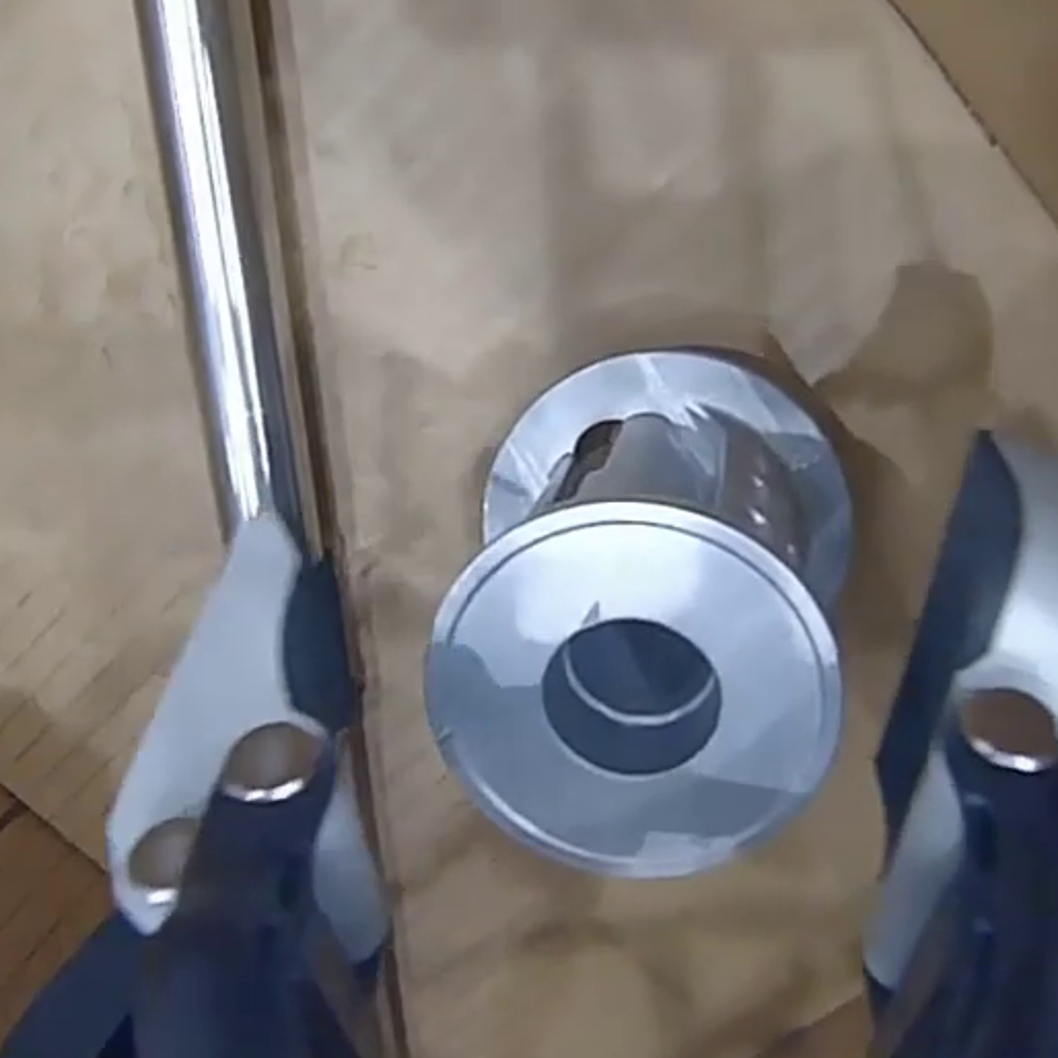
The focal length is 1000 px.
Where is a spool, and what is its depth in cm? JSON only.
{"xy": [639, 661], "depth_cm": 11.9}
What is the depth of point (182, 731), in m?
0.092
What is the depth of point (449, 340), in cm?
16.5
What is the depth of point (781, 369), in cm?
16.3
